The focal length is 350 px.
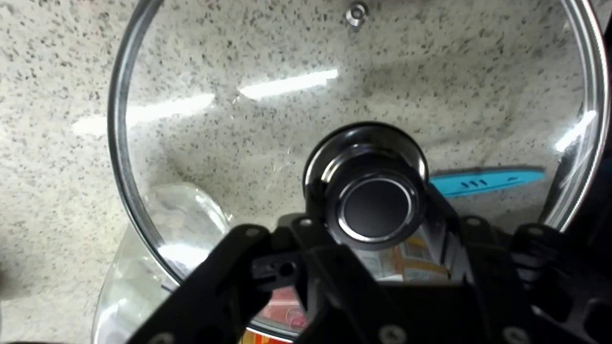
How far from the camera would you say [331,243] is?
113mm

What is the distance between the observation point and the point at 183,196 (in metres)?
0.32

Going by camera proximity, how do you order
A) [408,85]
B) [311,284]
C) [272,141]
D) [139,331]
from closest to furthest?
1. [139,331]
2. [311,284]
3. [408,85]
4. [272,141]

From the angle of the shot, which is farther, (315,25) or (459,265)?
(315,25)

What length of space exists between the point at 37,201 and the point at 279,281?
0.34 meters

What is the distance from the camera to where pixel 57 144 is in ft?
0.96

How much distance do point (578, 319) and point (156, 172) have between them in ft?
1.01

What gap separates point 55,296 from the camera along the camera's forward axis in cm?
47.6

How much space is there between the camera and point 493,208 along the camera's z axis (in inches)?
13.83

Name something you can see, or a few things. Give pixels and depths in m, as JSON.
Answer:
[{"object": "lid", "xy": [268, 138], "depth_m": 0.289}]

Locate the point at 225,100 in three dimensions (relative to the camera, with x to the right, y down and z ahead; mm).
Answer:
(-62, -55, 263)

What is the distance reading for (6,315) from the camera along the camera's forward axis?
20.36 inches

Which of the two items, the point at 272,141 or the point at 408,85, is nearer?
the point at 408,85

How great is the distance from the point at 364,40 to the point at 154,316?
0.20 meters

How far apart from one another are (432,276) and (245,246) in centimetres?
29.5

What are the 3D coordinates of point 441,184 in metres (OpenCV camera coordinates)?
(0.122, 0.010, 0.320)

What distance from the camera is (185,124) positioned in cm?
27.9

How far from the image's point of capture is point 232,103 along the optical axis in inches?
10.44
